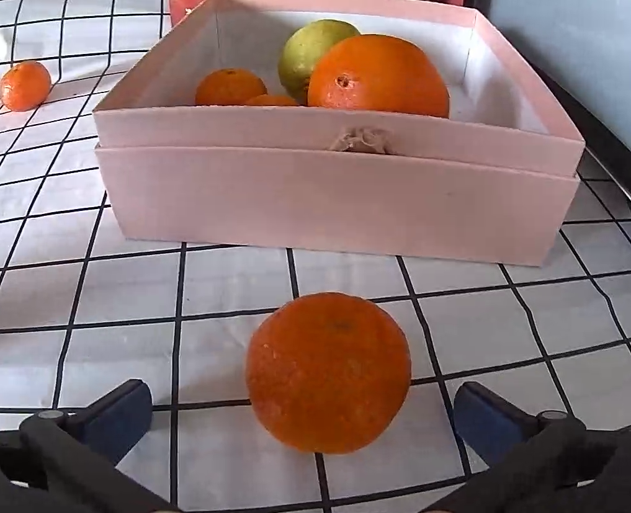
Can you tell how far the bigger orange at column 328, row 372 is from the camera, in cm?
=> 10.8
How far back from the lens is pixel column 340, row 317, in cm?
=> 11.7
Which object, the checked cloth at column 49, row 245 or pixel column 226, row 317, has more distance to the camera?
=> checked cloth at column 49, row 245
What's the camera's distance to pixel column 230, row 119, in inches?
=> 6.5
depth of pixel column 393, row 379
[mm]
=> 112
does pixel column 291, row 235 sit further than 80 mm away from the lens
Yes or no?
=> yes
